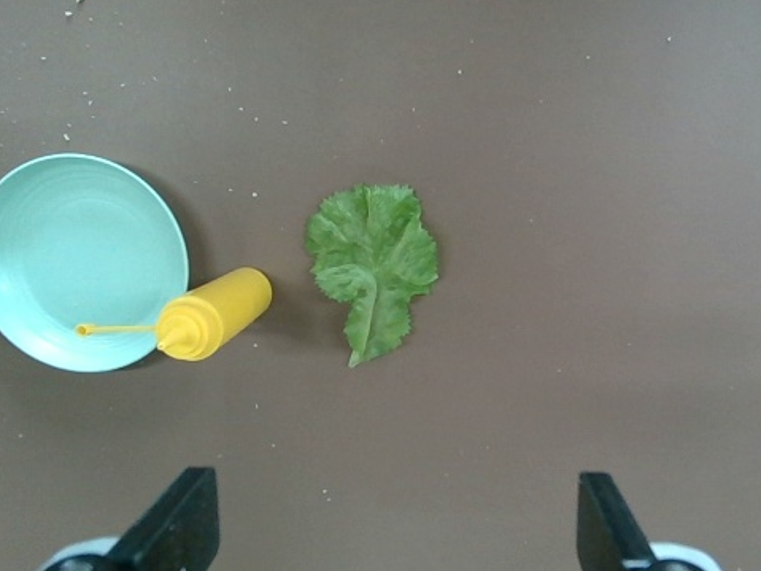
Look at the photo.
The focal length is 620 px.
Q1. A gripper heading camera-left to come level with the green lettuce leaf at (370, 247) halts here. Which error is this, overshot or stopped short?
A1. Stopped short

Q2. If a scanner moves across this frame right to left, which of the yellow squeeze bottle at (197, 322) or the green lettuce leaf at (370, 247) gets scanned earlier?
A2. The green lettuce leaf

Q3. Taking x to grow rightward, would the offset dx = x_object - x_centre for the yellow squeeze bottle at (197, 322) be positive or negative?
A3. Negative

